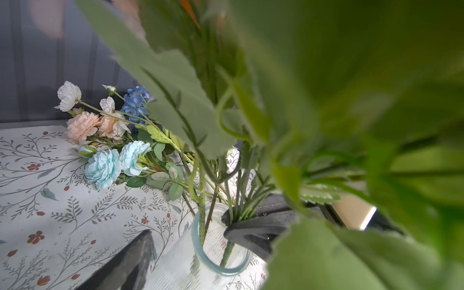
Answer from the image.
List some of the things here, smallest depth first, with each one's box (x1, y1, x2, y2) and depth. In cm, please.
light blue artificial flower: [85, 149, 122, 190], 30.5 cm
white artificial flower: [54, 81, 82, 112], 32.7 cm
light blue artificial flower: [77, 145, 97, 158], 34.0 cm
light blue artificial flower: [119, 140, 150, 176], 34.7 cm
peach artificial flower: [67, 111, 101, 144], 35.5 cm
white artificial flower: [100, 96, 115, 114], 37.8 cm
blue hydrangea flower: [121, 94, 147, 123], 38.8 cm
white artificial flower: [112, 112, 130, 137], 39.0 cm
blue hydrangea flower: [127, 86, 154, 102], 39.3 cm

